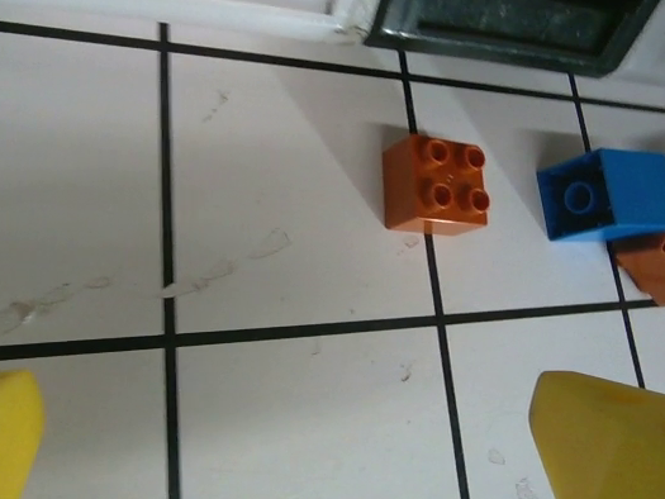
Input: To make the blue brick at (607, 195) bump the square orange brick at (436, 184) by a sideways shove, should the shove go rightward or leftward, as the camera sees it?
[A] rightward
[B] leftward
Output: B
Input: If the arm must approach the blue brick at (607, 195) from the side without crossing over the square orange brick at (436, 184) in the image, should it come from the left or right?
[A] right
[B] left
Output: A
